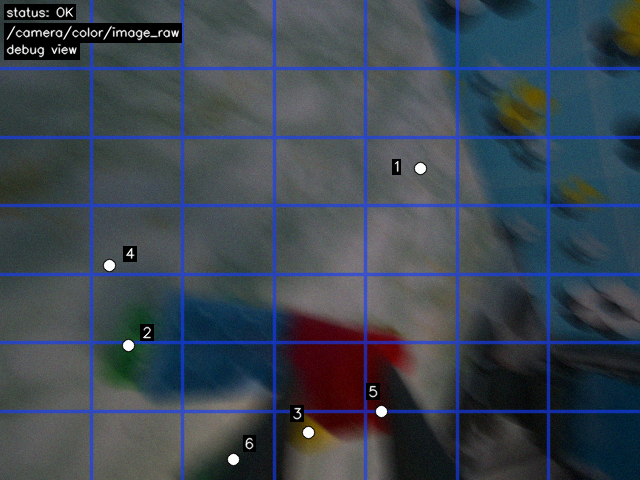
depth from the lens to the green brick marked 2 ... 135 millimeters
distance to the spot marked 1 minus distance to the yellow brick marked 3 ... 157 millimeters
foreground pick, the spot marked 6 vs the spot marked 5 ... The spot marked 6
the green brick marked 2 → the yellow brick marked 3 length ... 139 millimeters
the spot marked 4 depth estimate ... 162 millimeters
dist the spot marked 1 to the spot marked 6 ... 370 millimeters
